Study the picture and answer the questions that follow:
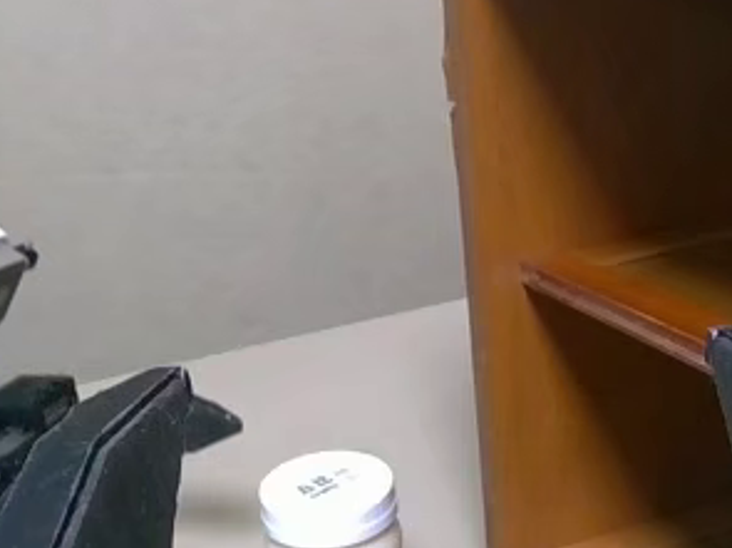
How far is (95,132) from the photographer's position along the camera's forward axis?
69.8cm

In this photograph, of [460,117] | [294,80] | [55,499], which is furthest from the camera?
[294,80]

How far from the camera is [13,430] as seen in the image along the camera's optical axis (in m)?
0.362

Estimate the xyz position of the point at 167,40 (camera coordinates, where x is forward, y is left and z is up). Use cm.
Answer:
(69.5, 14.2, 16.6)

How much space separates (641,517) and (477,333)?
4.53 inches

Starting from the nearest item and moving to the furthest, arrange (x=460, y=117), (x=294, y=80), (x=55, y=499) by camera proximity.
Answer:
(x=55, y=499) < (x=460, y=117) < (x=294, y=80)

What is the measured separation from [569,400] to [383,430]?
0.182m

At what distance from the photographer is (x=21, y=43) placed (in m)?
0.667

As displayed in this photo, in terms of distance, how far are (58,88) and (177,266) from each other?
0.157m

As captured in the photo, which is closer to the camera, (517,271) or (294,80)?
(517,271)

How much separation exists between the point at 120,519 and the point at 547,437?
29.3 cm

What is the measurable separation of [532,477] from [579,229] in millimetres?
95

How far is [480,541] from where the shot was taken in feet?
1.421

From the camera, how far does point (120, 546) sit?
83mm

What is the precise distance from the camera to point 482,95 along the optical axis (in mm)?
313

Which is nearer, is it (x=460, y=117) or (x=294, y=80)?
(x=460, y=117)

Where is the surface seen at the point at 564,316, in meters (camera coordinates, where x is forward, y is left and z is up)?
(0.352, -0.071, -0.015)

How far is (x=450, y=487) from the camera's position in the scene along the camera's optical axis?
0.469m

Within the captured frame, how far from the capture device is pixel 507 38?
31.2cm

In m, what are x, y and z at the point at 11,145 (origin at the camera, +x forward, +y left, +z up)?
(0.683, 0.251, 0.091)

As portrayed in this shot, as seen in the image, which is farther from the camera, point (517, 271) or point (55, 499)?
point (517, 271)

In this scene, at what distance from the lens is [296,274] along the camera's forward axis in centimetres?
77.0
